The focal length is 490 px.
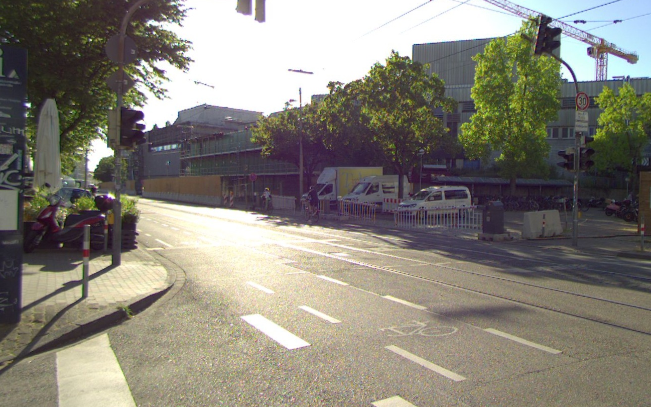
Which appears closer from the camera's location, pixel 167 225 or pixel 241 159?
pixel 167 225

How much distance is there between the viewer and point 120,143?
9747 millimetres

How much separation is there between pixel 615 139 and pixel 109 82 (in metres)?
45.0

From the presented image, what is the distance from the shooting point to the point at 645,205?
2024 cm

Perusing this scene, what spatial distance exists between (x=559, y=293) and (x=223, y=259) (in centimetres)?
684

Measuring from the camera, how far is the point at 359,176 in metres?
35.4

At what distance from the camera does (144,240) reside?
14.7m

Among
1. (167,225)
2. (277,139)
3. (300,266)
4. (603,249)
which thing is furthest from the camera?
(277,139)

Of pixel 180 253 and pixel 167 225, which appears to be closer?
pixel 180 253

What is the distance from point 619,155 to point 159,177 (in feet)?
196

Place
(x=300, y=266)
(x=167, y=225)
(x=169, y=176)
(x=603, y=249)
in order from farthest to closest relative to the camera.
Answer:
(x=169, y=176) → (x=167, y=225) → (x=603, y=249) → (x=300, y=266)

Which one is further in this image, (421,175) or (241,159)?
(241,159)

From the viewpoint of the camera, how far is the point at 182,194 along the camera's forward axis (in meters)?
61.9

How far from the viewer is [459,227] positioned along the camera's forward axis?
72.7ft

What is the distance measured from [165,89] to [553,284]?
787 inches

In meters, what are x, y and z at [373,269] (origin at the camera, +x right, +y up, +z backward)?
(0.96, -1.24, -9.85)

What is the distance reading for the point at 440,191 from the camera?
1164 inches

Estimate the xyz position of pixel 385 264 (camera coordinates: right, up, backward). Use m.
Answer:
(1.26, -1.22, -10.43)

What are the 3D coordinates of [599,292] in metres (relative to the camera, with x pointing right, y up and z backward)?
(4.38, -1.37, -7.90)

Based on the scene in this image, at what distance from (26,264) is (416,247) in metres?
9.16

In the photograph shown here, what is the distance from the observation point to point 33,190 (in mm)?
11390

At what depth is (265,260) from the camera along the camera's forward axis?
10770 mm

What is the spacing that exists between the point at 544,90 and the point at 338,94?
19721 mm
